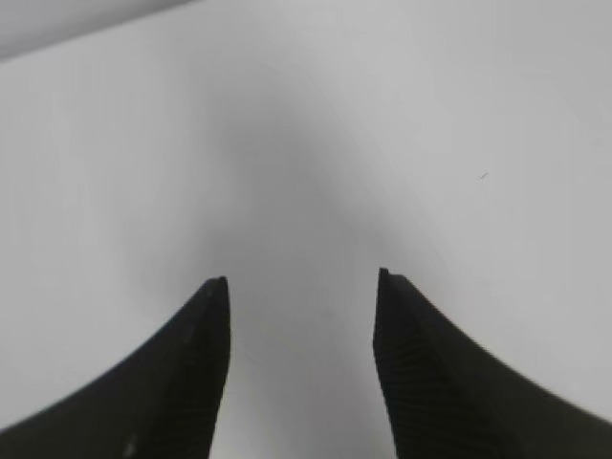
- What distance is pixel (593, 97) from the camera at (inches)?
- Depth: 9.4 in.
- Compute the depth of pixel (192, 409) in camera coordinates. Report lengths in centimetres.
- Depth: 8.5 cm.
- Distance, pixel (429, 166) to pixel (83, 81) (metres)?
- About 0.180 m.
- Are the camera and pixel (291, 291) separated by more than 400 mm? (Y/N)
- N
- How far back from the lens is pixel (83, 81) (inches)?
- 9.5 in or so.
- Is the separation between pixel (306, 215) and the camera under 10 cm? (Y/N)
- N
